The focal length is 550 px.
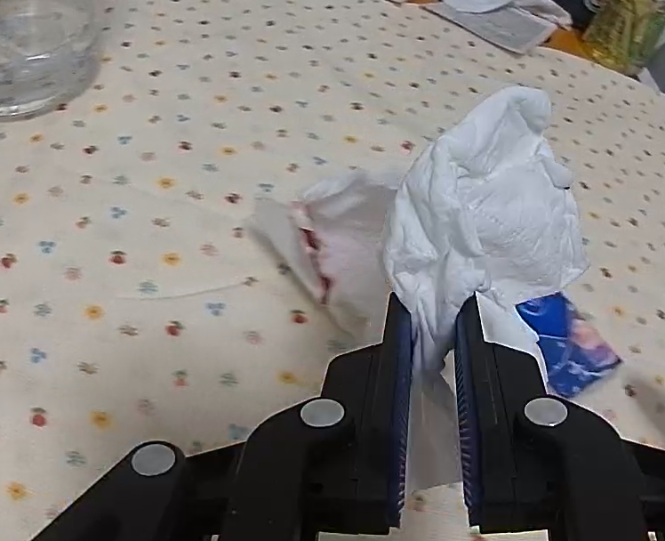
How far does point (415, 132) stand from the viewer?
1.187 ft

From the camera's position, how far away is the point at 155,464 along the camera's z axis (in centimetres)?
7.4

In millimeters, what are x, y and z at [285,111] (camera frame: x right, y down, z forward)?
(-32, -101, 344)

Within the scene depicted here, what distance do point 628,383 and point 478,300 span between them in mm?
200

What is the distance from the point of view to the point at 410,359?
100 mm

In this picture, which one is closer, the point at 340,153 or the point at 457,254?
the point at 457,254

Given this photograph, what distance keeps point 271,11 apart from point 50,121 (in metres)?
0.23

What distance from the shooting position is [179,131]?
31.0 cm

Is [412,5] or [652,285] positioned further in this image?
[412,5]

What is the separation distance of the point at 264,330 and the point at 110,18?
0.29m

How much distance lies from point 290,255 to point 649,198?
30.6 cm

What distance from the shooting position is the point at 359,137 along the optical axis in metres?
0.34

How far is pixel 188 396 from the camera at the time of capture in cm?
21.4

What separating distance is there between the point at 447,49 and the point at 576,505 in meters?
0.47

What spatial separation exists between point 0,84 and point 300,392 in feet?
0.79

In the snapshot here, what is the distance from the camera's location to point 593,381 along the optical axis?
23.2 centimetres

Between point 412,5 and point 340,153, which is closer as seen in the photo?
point 340,153

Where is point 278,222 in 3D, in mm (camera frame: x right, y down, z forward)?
(-25, -22, 248)

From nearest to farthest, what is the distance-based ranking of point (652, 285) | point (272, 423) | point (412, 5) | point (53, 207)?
point (272, 423), point (53, 207), point (652, 285), point (412, 5)

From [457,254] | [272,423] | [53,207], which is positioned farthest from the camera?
[53,207]

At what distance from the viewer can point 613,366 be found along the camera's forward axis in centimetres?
24.3

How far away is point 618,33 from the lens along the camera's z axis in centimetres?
52.6

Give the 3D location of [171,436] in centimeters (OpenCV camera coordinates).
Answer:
(-6.4, 6.6, 20.2)
